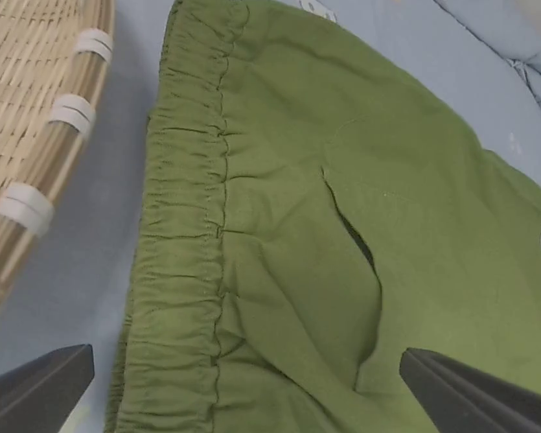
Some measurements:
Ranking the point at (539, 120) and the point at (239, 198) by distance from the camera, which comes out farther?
That would be the point at (539, 120).
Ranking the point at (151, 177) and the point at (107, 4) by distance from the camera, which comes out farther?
That would be the point at (151, 177).
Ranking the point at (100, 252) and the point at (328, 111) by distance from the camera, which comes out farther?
That would be the point at (328, 111).
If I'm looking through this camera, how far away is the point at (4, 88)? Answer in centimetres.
It's 11.0 cm away.
